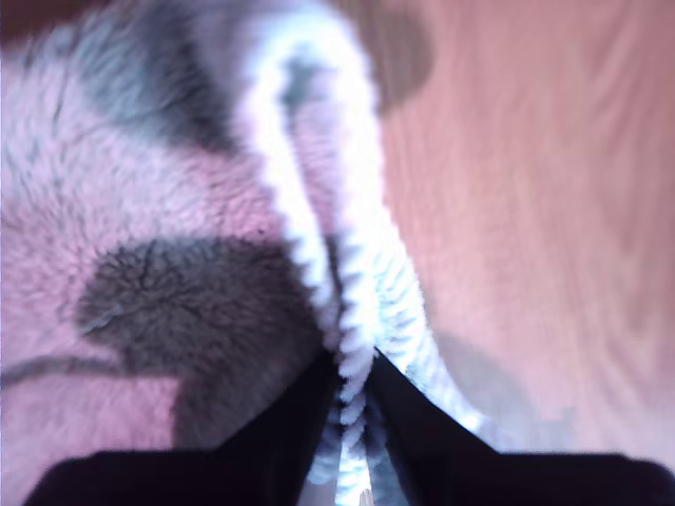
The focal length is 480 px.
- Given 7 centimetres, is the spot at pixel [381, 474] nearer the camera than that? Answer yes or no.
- no
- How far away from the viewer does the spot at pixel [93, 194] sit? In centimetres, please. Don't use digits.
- eleven centimetres
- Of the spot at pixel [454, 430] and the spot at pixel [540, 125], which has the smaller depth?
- the spot at pixel [454, 430]
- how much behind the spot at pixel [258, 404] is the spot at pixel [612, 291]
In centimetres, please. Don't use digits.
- six centimetres
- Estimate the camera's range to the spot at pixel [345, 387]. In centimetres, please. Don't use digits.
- eleven centimetres
